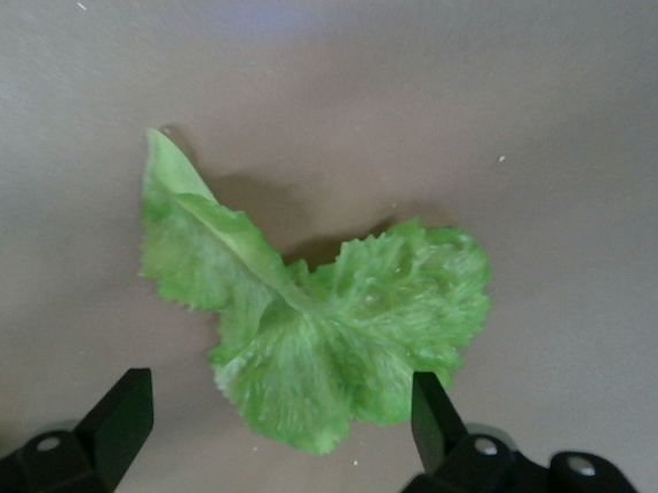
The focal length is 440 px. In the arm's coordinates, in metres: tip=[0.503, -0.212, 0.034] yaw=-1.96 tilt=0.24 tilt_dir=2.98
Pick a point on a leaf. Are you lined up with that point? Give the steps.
Leaf: pixel (312, 320)
Going straight down, the gripper lands at: (285, 337)
Error right in the image ≈ 0.012 m
Error up in the image ≈ 0.006 m
Image right, in the arm's axes = (cos(yaw), sin(yaw)) = (cos(-1.96), sin(-1.96)) = (-0.379, -0.925)
Image up, in the arm's axes = (-sin(yaw), cos(yaw)) = (0.925, -0.379)
Move = error right × image right + error up × image up = 0.012 × (-0.379, -0.925) + 0.006 × (0.925, -0.379) = (0.001, -0.013) m
New position = tip + move = (0.503, -0.212) + (0.001, -0.013) = (0.504, -0.225) m
Length of the move = √(0.001² + (-0.013)²) = 0.013 m
Lined up (within 0.02 m)? 0.013 < 0.02, so yes
